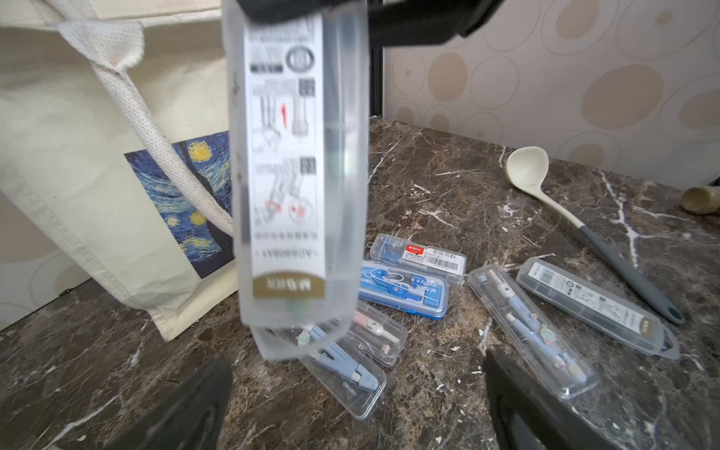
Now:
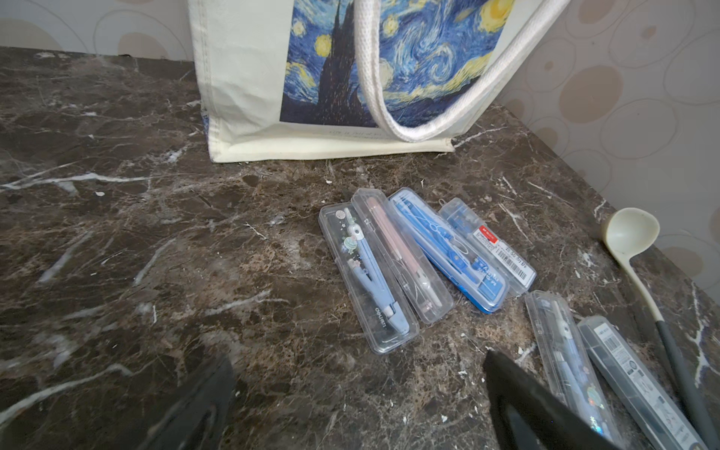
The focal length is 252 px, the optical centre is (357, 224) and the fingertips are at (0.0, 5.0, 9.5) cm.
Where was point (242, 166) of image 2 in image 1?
[195, 327]
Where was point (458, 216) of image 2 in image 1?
[385, 249]
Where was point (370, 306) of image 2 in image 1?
[340, 383]
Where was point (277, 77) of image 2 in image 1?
[178, 257]
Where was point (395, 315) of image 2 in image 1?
[362, 377]
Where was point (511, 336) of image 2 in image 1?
[469, 324]
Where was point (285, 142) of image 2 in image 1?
[219, 283]
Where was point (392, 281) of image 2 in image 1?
[351, 347]
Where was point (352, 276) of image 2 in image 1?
[317, 365]
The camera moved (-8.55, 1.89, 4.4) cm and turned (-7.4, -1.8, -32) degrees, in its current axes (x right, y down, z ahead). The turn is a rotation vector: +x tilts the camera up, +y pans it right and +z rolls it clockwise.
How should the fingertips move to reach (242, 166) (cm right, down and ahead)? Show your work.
In image 1: (195, 327)
Lens distortion: small
Corrected for the turn = (195, 327) rotated by (7.4, 1.8, 32) degrees = (189, 197)
Parallax in x = 189 - 242 = -53 px
Pixels from centre = 189 - 357 = -168 px
Depth = (focal length * move right - pixels from centre * move ahead) / parallax = (252 * (-8.55) - (-168) * 4.4) / (-53) = (-2154.6 - (-739.2)) / (-53) = -1415.4 / (-53) = 26.7 cm
Right of the camera ≈ -12.1 cm
Down from the camera ≈ -5.7 cm
From the fingertips = (right, down, depth) - fingertips = (-12.1, -5.7, 26.7) - (0.0, 5.0, 9.5) = (-12.1, -10.7, 17.2) cm
If I closed now, would that point be between the fingertips? no
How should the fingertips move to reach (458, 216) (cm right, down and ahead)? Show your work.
In image 1: (385, 249)
Lens distortion: small
Corrected for the turn = (385, 249) rotated by (7.4, 1.8, 32) degrees = (384, 231)
Parallax in x = 384 - 458 = -74 px
Pixels from centre = 384 - 357 = 27 px
Depth = (focal length * move right - pixels from centre * move ahead) / parallax = (252 * (-8.55) - 27 * 4.4) / (-74) = (-2154.6 - 118.8) / (-74) = -2273.4 / (-74) = 30.7 cm
Right of the camera = (x - centre x) * depth / focal length = (458 - 357) * 30.7 / 252 = 12.3 cm
Down from the camera = (y - centre y) * depth / focal length = (216 - 224) * 30.7 / 252 = -1.0 cm
From the fingertips = (right, down, depth) - fingertips = (12.3, -1.0, 30.7) - (0.0, 5.0, 9.5) = (12.3, -6.0, 21.2) cm
If I closed now, would that point be between the fingertips? no
